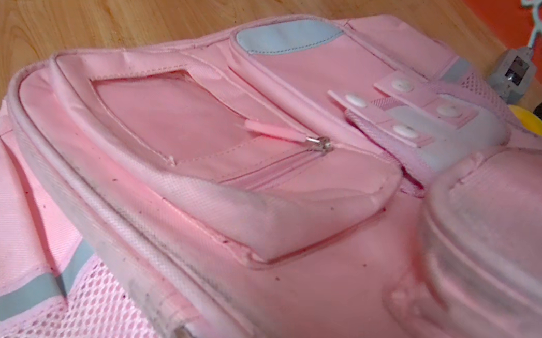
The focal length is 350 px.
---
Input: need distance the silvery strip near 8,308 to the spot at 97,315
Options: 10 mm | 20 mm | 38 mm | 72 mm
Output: 38 mm
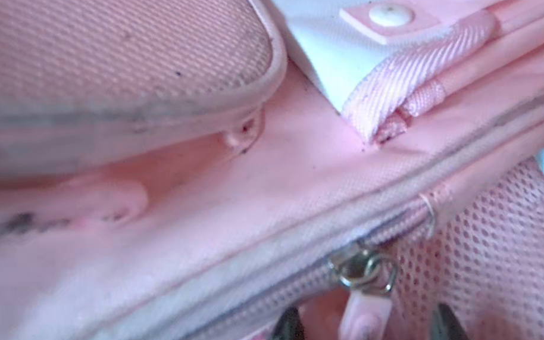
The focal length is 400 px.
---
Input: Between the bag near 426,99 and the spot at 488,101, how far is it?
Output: 21 mm.
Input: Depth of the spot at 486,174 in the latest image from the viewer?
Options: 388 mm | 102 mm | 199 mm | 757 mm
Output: 102 mm
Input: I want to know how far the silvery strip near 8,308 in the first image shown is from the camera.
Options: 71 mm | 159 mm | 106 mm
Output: 106 mm
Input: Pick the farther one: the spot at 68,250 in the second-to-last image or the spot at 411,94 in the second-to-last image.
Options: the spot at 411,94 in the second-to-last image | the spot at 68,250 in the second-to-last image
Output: the spot at 411,94 in the second-to-last image
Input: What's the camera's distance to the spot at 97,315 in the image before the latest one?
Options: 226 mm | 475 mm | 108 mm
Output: 108 mm
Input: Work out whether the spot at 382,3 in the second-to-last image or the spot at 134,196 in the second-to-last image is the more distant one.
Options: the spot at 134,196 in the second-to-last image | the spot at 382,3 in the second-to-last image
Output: the spot at 382,3 in the second-to-last image
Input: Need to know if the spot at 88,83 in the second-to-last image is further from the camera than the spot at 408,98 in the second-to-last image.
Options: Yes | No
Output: No
